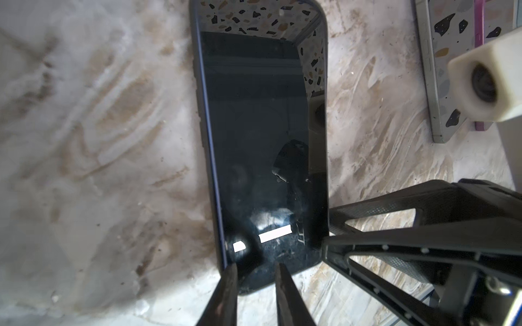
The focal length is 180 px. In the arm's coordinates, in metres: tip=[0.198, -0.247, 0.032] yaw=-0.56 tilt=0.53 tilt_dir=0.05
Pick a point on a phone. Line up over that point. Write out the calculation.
Phone: at (260, 42)
Going straight down, the gripper lands at: (241, 255)
Error right in the image ≈ 0.014 m
Error up in the image ≈ 0.114 m
Image right, in the arm's axes = (cos(yaw), sin(yaw)) = (cos(-0.56), sin(-0.56)) = (0.847, -0.531)
Image up, in the arm's axes = (-sin(yaw), cos(yaw)) = (0.531, 0.847)
Move = error right × image right + error up × image up = 0.014 × (0.847, -0.531) + 0.114 × (0.531, 0.847) = (0.072, 0.089) m
Target = tip + move = (0.198, -0.247) + (0.072, 0.089) = (0.270, -0.158) m
Distance to move = √(0.072² + 0.089²) = 0.114 m
Lined up to begin with (within 0.02 m)? 0.114 ≥ 0.02, so no
